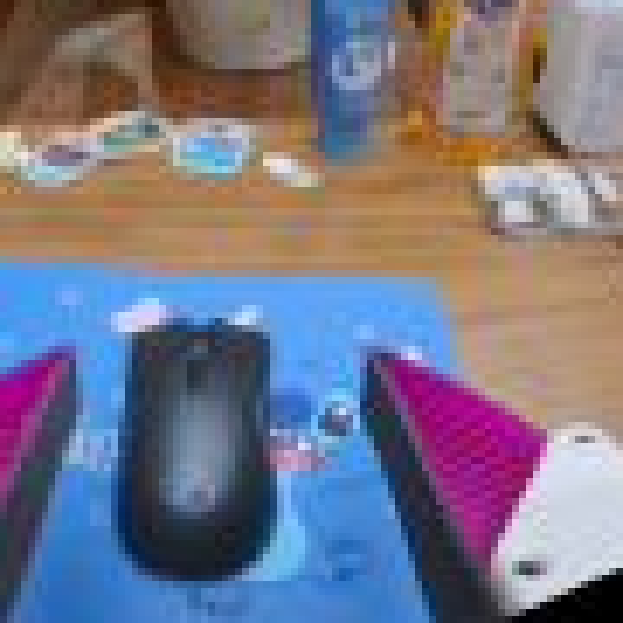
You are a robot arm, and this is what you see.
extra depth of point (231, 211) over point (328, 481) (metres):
0.12
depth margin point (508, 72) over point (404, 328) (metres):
0.05
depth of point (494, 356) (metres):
0.30
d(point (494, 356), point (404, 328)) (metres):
0.05
